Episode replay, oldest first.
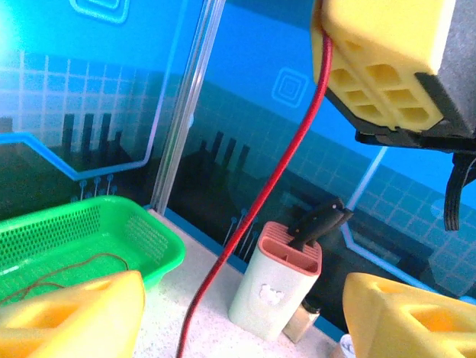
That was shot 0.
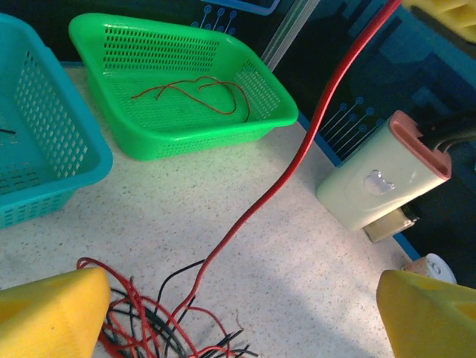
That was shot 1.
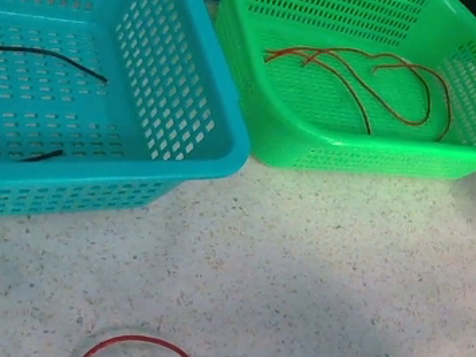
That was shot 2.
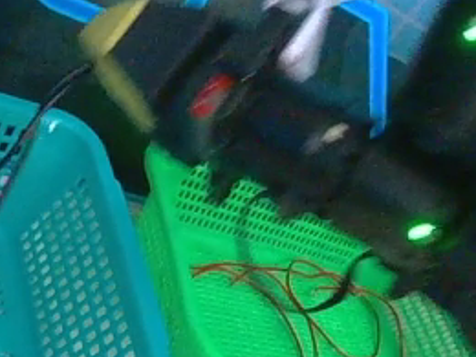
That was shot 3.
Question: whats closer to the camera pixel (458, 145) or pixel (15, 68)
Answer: pixel (458, 145)

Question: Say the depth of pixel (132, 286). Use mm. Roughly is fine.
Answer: 449 mm

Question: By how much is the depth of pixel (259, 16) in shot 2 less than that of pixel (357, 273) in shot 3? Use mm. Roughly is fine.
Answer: 206 mm

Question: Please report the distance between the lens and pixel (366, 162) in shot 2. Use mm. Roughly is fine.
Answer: 502 mm

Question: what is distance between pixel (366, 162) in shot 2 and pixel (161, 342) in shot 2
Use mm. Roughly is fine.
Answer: 261 mm

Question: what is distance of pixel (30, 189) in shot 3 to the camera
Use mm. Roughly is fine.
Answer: 537 mm

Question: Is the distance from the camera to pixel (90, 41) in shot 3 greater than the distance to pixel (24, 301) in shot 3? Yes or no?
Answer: no

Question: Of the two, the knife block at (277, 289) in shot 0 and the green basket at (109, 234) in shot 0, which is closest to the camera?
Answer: the knife block

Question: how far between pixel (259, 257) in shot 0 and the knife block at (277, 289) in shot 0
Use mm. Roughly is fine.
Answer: 75 mm

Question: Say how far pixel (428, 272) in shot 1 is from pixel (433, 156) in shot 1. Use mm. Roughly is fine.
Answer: 218 mm

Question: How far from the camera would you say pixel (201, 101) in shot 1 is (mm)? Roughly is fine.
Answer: 605 mm

